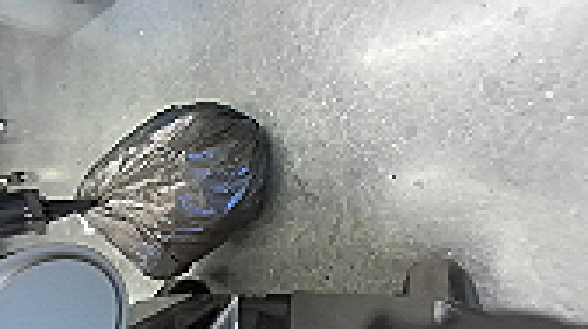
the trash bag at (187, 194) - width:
31.9 cm
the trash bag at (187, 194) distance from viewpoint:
53.0 cm
